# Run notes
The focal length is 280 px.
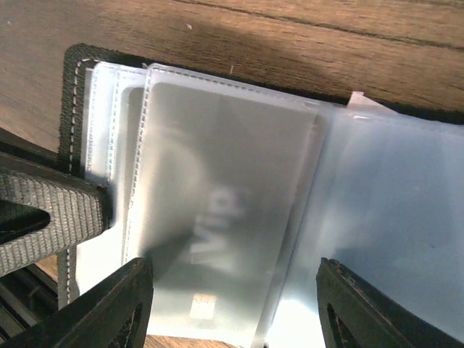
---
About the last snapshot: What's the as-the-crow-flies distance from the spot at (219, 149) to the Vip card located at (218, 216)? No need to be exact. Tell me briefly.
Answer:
Roughly 2 cm in a straight line.
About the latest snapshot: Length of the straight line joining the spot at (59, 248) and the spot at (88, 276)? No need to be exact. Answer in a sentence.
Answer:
That's roughly 2 cm.
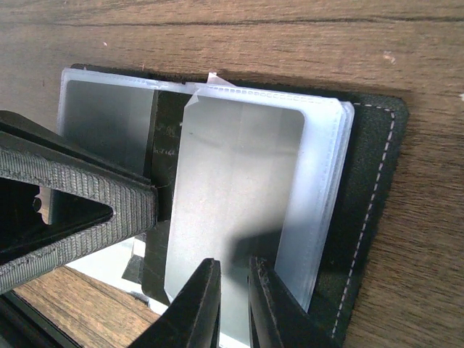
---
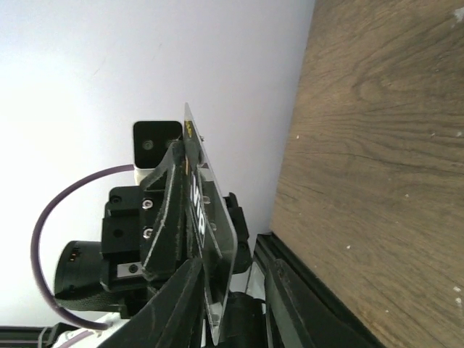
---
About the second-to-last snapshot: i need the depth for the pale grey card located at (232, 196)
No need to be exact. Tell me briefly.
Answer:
Looks like 10 cm.
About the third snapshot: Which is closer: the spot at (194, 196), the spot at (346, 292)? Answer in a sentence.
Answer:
The spot at (194, 196) is closer to the camera.
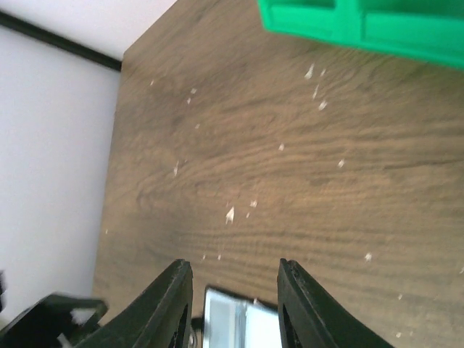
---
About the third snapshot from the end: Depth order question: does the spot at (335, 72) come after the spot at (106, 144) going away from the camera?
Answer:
no
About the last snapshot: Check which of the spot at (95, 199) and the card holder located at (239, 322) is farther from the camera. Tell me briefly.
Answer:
Farther: the spot at (95, 199)
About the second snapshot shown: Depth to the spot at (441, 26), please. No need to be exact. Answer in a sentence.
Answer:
The camera is 8 cm from the spot at (441, 26).
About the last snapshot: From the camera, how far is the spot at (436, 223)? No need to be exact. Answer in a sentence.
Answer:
I'd estimate 20 cm.
